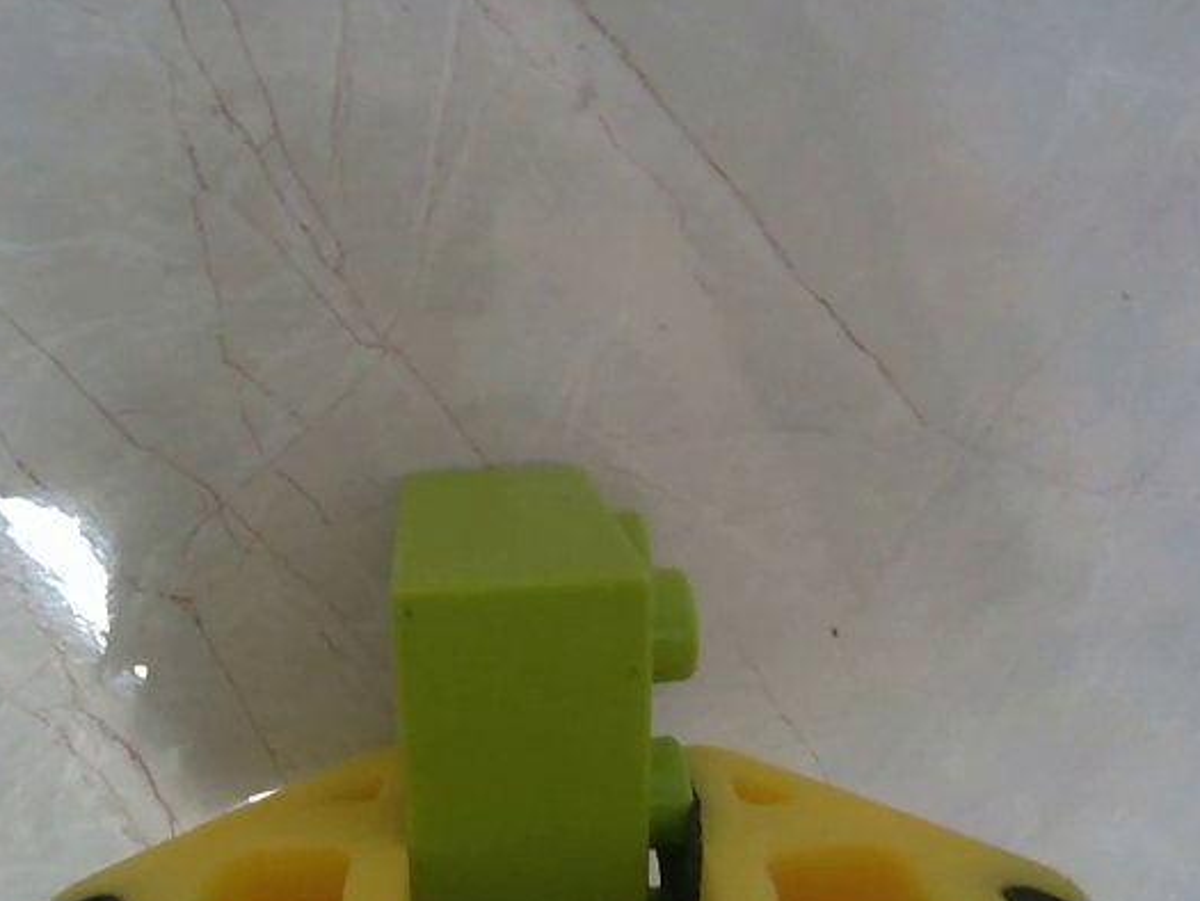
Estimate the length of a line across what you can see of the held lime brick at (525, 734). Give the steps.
Physical size ≈ 1.9 cm
Edge pixels: (401, 734), (650, 734)
Size in the image = 650 - 401 = 249 px
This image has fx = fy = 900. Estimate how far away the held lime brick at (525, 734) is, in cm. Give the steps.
Distance = focal length × physical size / size in the image = 900 × 1.9 / 249 = 6.9 cm
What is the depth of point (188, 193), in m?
0.082
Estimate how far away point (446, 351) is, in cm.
9.0
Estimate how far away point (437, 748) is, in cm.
6.7
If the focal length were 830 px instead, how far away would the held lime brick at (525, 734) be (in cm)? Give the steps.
Distance = focal length × physical size / size in the image = 830 × 1.9 / 249 = 6.3 cm
